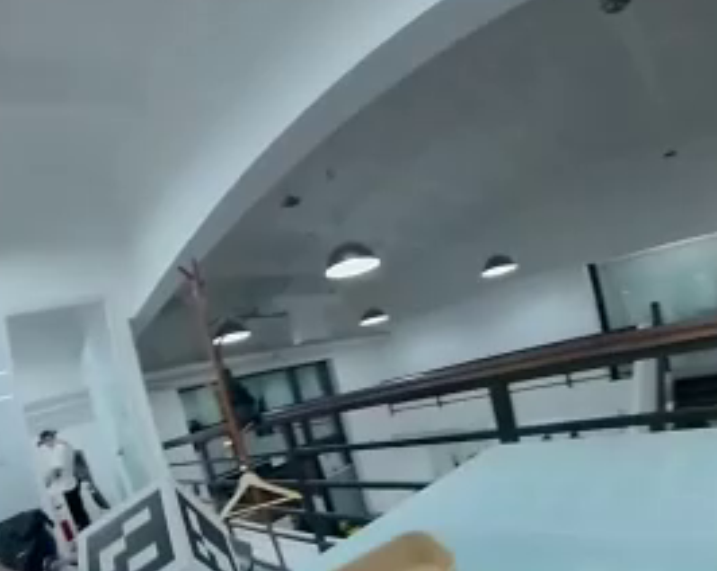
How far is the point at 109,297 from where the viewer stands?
11.456 feet

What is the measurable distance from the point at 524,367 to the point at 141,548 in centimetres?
110.2

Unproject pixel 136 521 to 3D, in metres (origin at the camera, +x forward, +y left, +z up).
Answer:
(0.176, 0.119, -0.110)

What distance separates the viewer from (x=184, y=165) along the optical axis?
263.3 centimetres

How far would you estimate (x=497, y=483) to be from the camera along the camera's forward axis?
70.6 centimetres

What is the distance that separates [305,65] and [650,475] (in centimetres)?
185.1

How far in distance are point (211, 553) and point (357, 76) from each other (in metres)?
1.66

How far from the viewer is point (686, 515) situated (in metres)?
0.35

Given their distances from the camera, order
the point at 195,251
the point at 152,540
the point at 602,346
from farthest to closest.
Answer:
the point at 195,251 → the point at 602,346 → the point at 152,540

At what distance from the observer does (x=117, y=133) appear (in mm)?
3266

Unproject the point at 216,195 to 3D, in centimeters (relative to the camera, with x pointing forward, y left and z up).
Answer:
(227.3, 74.9, 49.8)

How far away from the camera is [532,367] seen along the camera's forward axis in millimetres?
1071

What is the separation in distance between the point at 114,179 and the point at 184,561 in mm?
4387

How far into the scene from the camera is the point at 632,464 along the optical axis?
59.0 centimetres

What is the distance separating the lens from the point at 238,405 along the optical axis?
168.4 centimetres

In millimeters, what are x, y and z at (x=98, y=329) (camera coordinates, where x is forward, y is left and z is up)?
(3755, 2502, -287)

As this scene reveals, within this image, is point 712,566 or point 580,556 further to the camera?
point 580,556

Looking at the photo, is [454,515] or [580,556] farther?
[454,515]

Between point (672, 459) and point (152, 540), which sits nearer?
point (152, 540)

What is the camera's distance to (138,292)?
134.80 inches

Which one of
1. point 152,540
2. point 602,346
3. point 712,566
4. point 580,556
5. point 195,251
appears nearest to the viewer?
point 152,540

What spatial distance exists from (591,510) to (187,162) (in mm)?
2770

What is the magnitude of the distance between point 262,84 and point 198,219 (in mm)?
864
